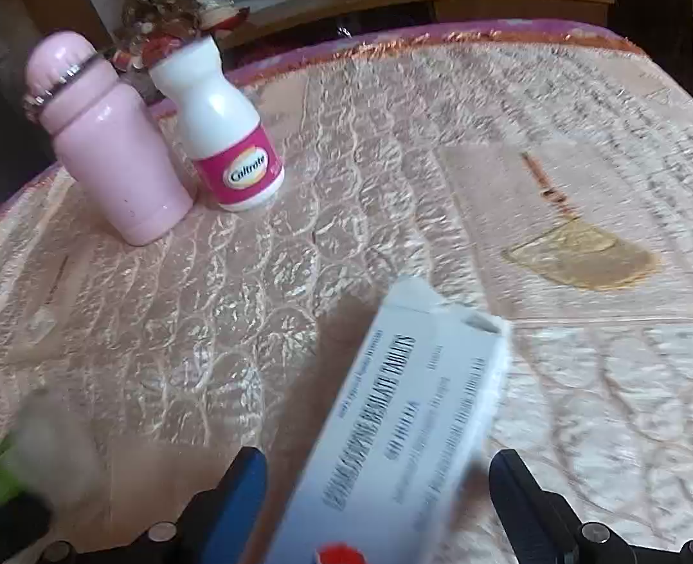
Q1. Along the viewing direction, how far away is the blue-white tablet box near (x=393, y=472)? No need to be exact. Answer in a sentence.
A1. I'd estimate 10 cm.

Q2. Along the viewing direction, how far away is the spot at (x=609, y=174)? No need to be exact. Answer in a sentence.
A2. I'd estimate 18 cm.

Q3. Along the viewing direction, how far away is the spot at (x=196, y=438)? No need to be exact. Answer in a sentence.
A3. I'd estimate 15 cm.

Q4. Along the viewing direction, how far away is the spot at (x=87, y=242)? No need to be exact. Answer in a sentence.
A4. I'd estimate 31 cm.

Q5. Along the viewing direction, how far away is the spot at (x=283, y=151)? No need to be exact. Answer in a sentence.
A5. I'd estimate 28 cm.

Q6. Along the viewing direction, how far away is the spot at (x=353, y=344)? No need to be exact. Answer in a sentence.
A6. I'd estimate 16 cm.

